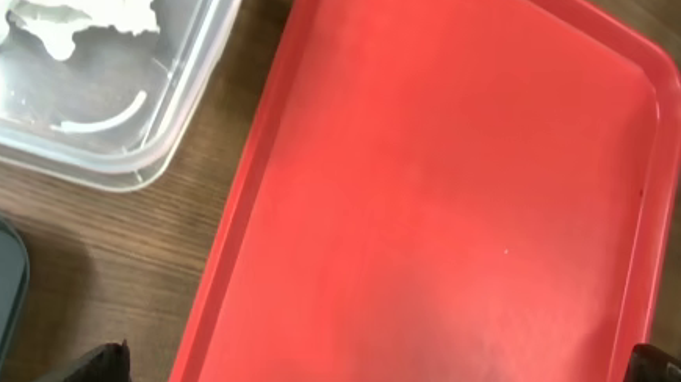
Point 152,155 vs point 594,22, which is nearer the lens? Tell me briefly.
For point 152,155 versus point 594,22, closer to the camera is point 152,155.
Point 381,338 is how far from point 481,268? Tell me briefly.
The distance of point 481,268 from point 381,338 is about 7.7 centimeters.
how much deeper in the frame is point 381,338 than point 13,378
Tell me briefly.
From the viewpoint, point 381,338 is farther than point 13,378 by approximately 5.5 centimeters.
